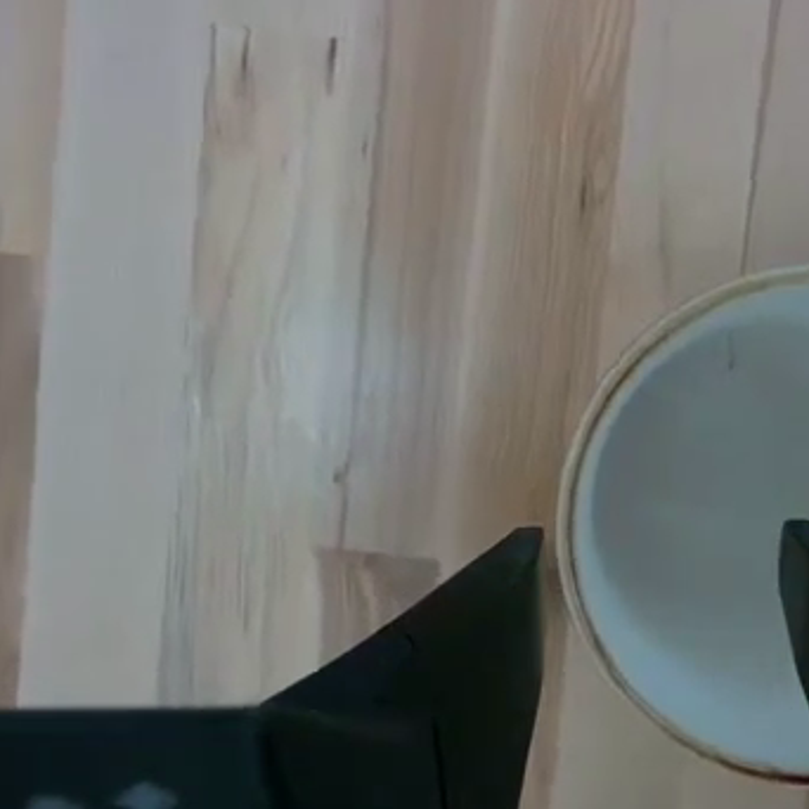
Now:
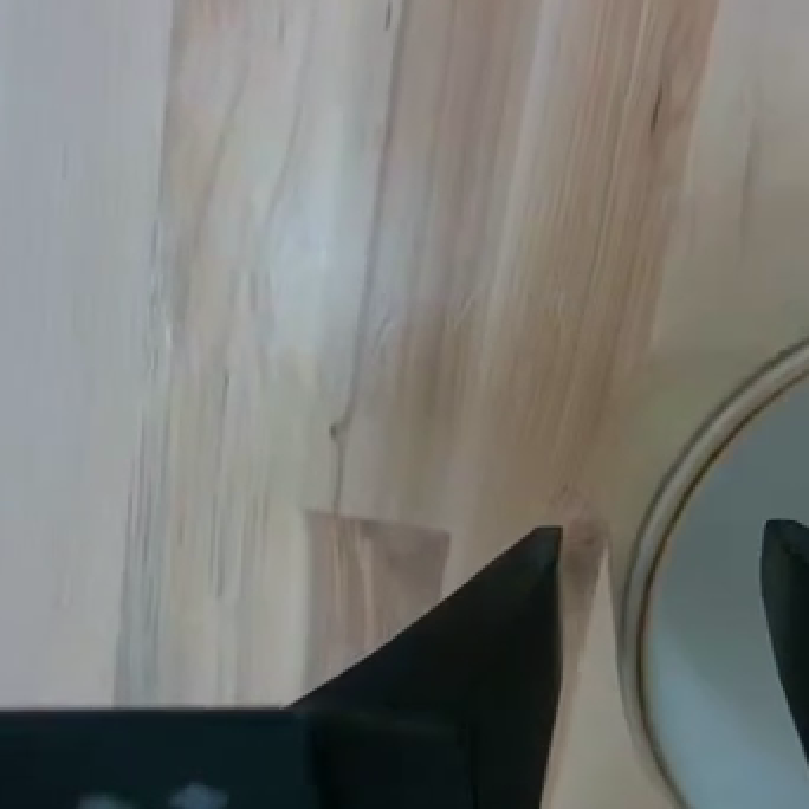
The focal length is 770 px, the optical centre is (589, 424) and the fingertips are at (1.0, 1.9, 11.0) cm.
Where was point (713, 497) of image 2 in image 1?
[612, 459]
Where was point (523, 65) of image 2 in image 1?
[473, 172]
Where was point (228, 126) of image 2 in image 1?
[243, 239]
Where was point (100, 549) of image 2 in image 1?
[144, 589]
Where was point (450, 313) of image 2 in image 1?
[428, 372]
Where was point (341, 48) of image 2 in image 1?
[330, 171]
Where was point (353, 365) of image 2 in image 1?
[351, 421]
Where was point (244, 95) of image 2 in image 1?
[256, 213]
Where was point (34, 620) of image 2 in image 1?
[88, 653]
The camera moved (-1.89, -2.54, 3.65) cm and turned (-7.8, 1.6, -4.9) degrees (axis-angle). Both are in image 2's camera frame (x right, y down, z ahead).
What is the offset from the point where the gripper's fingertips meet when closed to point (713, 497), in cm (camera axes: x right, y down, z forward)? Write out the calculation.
In image 1: (612, 459)
Lens distortion: small
With the camera's turn undone = (612, 459) rotated by (7.8, -1.6, 4.9) degrees = (592, 355)
Shift in y = 355 − 497 = -142 px
Pixels from centre = 355 − 424 = -69 px
Depth = (focal length × move down − pixels from centre × move ahead) ÷ shift = (770 × (-2.54) − (-69) × 3.65) ÷ (-142) = (-1955.8 − (-251.85)) ÷ (-142) = -1703.95 ÷ (-142) = 12.0 cm
Right of the camera = (x − centre x) × depth ÷ focal length = (713 − 589) × 12.0 ÷ 770 = 1.9 cm
Down from the camera = (y − centre y) × depth ÷ focal length = (497 − 424) × 12.0 ÷ 770 = 1.1 cm
Offset = (right, down, depth) − fingertips = (1.9, 1.1, 12.0) − (1.0, 1.9, 11.0) = (0.9, -0.8, 1.0) cm
Between the fingers? maybe
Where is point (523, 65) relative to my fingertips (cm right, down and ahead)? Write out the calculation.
In image 1: (473, 172)
Lens distortion: small
With the camera's turn undone = (473, 172) rotated by (7.8, -1.6, 4.9) degrees = (472, 38)
Shift in x = 472 − 523 = -51 px
Pixels from centre = 472 − 589 = -117 px
Depth = (focal length × move right − pixels from centre × move ahead) ÷ shift = (770 × (-1.89) − (-117) × 3.65) ÷ (-51) = (-1455.3 − (-427.05)) ÷ (-51) = -1028.25 ÷ (-51) = 20.2 cm
Right of the camera = (x − centre x) × depth ÷ focal length = (523 − 589) × 20.2 ÷ 770 = -1.7 cm
Down from the camera = (y − centre y) × depth ÷ focal length = (65 − 424) × 20.2 ÷ 770 = -9.4 cm
Offset = (right, down, depth) − fingertips = (-1.7, -9.4, 20.2) − (1.0, 1.9, 11.0) = (-2.7, -11.3, 9.2) cm
Between the fingers? no
